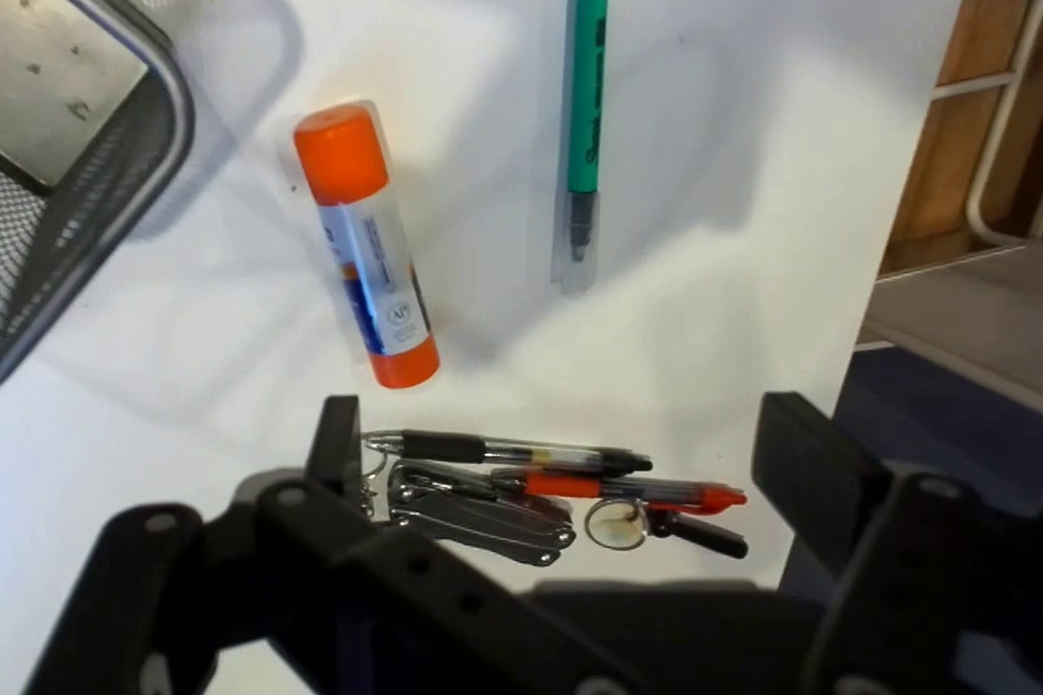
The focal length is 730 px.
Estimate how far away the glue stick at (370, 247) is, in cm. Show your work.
Real size ≈ 2.6 cm
Endpoints: (334, 259), (404, 236)
Apparent size = √((404 - 334)² + (259 - 236)²) = 74 px
Depth = focal length · real size / apparent size = 730 · 2.6 / 74 = 25.6 cm
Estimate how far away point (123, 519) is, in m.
0.109
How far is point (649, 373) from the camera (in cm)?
33.4
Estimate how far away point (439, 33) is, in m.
0.248
